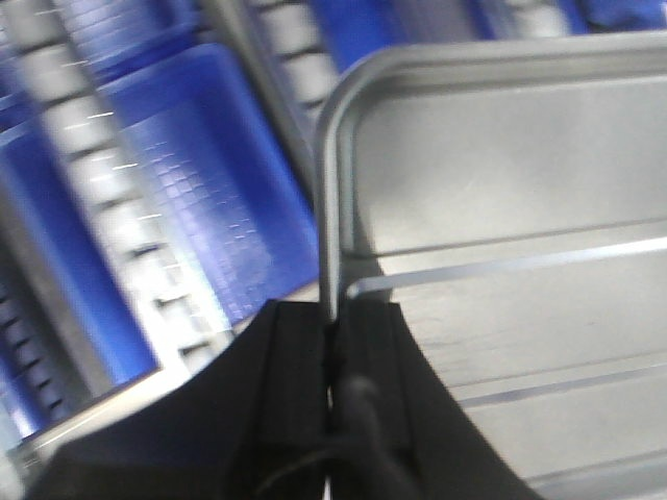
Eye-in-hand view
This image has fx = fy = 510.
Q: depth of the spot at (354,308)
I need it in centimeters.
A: Estimated at 10.7 cm.
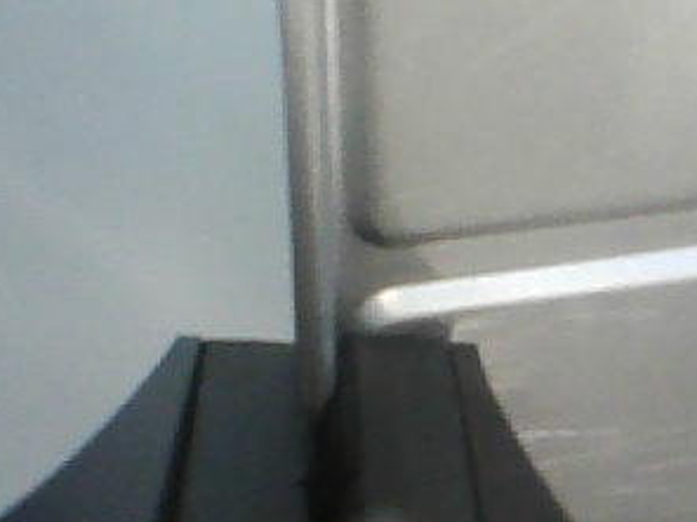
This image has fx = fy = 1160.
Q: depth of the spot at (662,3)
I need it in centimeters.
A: Estimated at 13.2 cm.
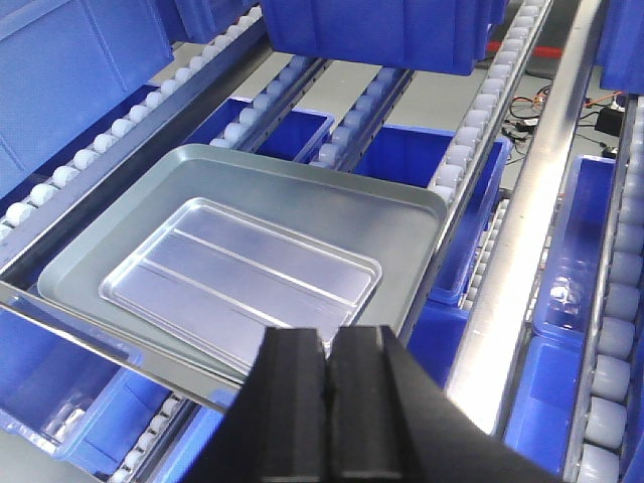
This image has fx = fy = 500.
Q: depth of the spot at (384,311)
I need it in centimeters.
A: Estimated at 41.7 cm.
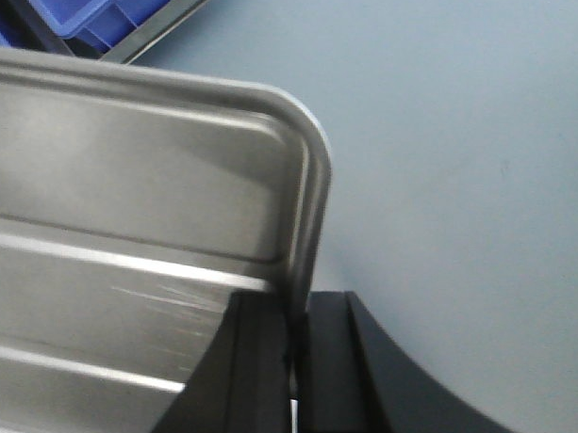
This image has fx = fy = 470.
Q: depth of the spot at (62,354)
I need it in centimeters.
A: Estimated at 15.1 cm.
